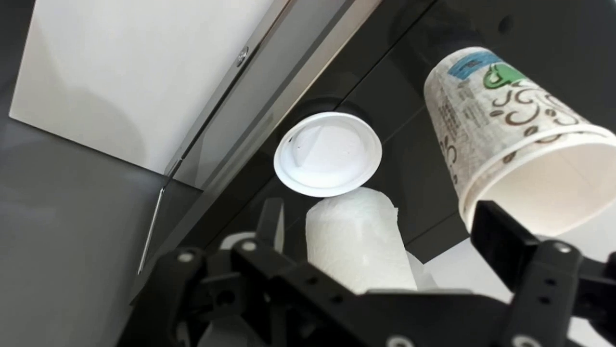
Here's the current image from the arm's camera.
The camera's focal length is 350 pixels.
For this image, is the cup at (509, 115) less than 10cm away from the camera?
No
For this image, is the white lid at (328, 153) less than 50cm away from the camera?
Yes
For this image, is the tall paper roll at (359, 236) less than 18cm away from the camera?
No
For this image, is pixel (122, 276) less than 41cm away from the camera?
No
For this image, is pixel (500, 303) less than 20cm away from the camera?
Yes
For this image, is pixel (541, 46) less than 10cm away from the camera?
No
